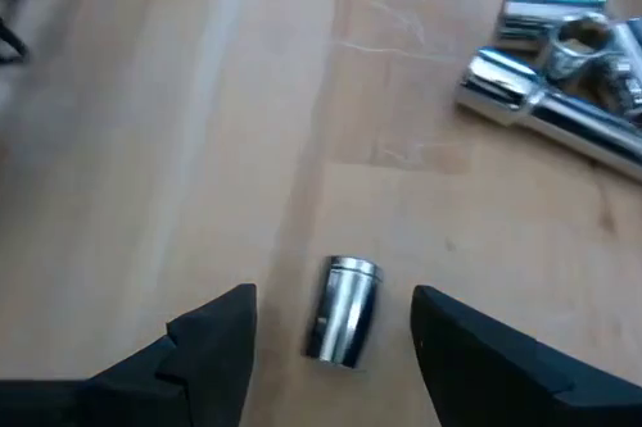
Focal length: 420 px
1. how far away is the small silver socket from the camera in this shot
(in m) Round it.
0.10 m
